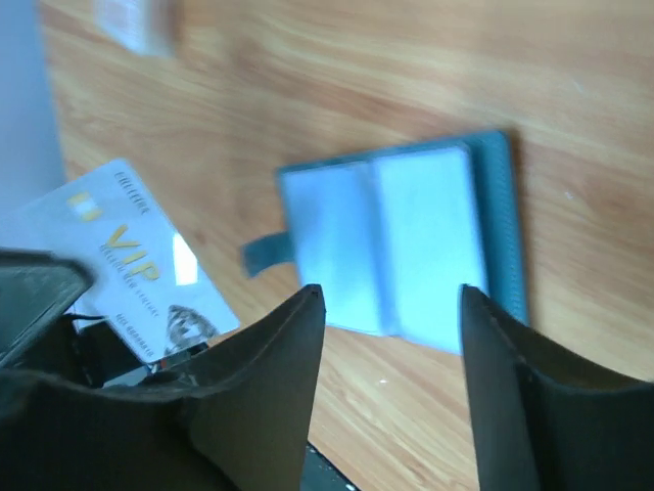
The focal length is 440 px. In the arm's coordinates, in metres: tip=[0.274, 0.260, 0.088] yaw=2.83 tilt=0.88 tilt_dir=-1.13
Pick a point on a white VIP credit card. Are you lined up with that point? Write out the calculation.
White VIP credit card: pixel (98, 220)
Spot straight below the gripper: (467, 254)
Offset right in the image ≈ -0.106 m
Offset up in the image ≈ 0.019 m
Image right, in the arm's axes = (cos(yaw), sin(yaw)) = (cos(2.83), sin(2.83)) = (-0.952, 0.307)
Image up, in the arm's axes = (-sin(yaw), cos(yaw)) = (-0.307, -0.952)
Move = offset right × image right + offset up × image up = -0.106 × (-0.952, 0.307) + 0.019 × (-0.307, -0.952) = (0.095, -0.051) m
Goal = tip + move = (0.274, 0.260) + (0.095, -0.051) = (0.369, 0.209) m
Length of the move = √(0.095² + (-0.051)²) = 0.108 m
Lined up (within 0.02 m)? 0.108 ≥ 0.02, so no
